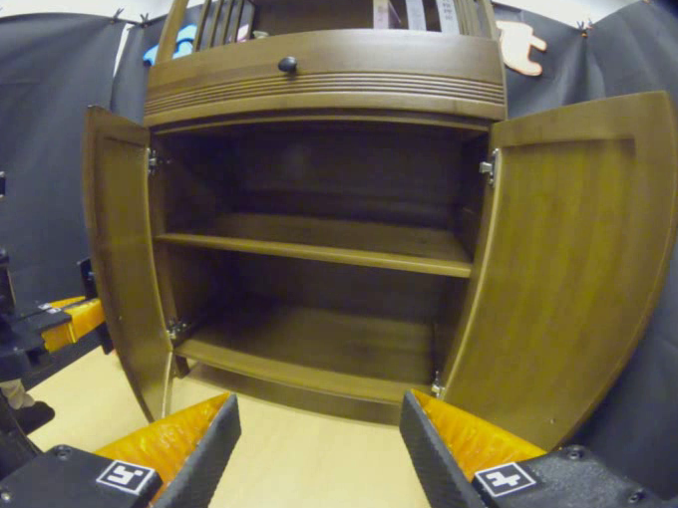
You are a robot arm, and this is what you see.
Measure the straight-line distance from the surface at (x=247, y=203) to the surface at (x=92, y=418). Use a full sentence. The Euclidean distance from the surface at (x=247, y=203) to the surface at (x=92, y=418) measures 707 mm.
How far is the surface at (x=412, y=289) from the surface at (x=426, y=239)? Use a full sentence. A string stretched from the surface at (x=412, y=289) to the surface at (x=426, y=239) would measure 274 mm.
Could you estimate how far the surface at (x=258, y=436) is from the camera? Tell me briefly. The surface at (x=258, y=436) sits 487 mm from the camera.
Who is nearer to the camera, the surface at (x=247, y=203) or the surface at (x=426, y=239)? Use a full sentence. Between the surface at (x=247, y=203) and the surface at (x=426, y=239), the one that comes first in depth is the surface at (x=426, y=239).
Tell me how far into the scene the surface at (x=435, y=183) sits, measured from the camera. Use a full sentence. The surface at (x=435, y=183) lies at roughly 695 mm from the camera.
Tell me the depth offset from the surface at (x=92, y=418) to the surface at (x=412, y=289). Answer in a sentence. The depth of the surface at (x=412, y=289) minus the depth of the surface at (x=92, y=418) comes out to 387 mm.
Estimate depth: the surface at (x=194, y=278). Use a full sentence. The surface at (x=194, y=278) has a depth from the camera of 666 mm.
Estimate the true distance between the surface at (x=435, y=183) and the surface at (x=258, y=436). Use a full sentence. From the surface at (x=435, y=183) to the surface at (x=258, y=436) it is 714 mm.
